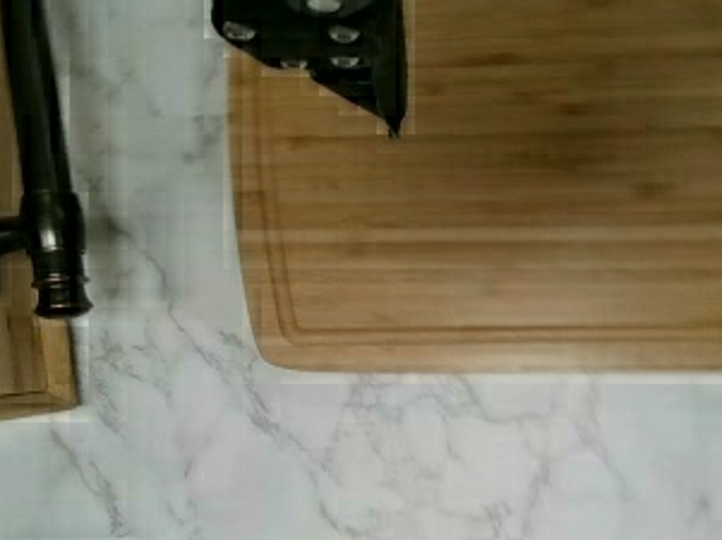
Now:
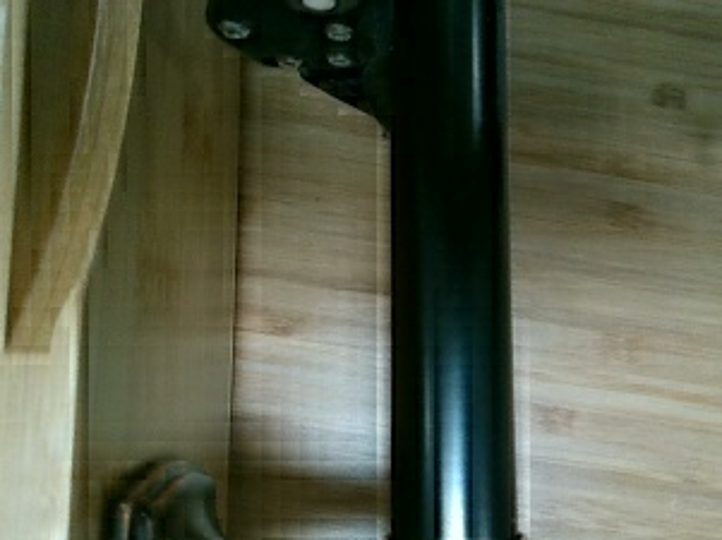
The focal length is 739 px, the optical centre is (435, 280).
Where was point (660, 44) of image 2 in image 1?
out of view
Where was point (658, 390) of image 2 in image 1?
[629, 86]
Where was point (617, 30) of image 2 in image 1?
out of view
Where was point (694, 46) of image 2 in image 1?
out of view
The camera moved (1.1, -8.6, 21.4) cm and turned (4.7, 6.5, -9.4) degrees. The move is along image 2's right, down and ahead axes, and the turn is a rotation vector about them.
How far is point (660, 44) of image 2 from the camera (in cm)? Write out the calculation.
Match in image 1: out of view, so can't triangulate
Depth ≈ 21.4 cm
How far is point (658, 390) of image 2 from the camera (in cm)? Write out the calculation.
Match in image 1: (629, 86)
Lens distortion: small
With the camera's turn undone = (629, 86) rotated by (-4.7, -6.5, 9.4) degrees = (562, 179)
Shift in y = 179 − 390 = -211 px
Pixels from centre = 179 − 280 = -101 px
Depth = (focal length × move down − pixels from centre × move ahead) ÷ shift = (739 × (-8.6) − (-101) × 21.4) ÷ (-211) = (-6355.4 − (-2161.4)) ÷ (-211) = -4194 ÷ (-211) = 19.9 cm
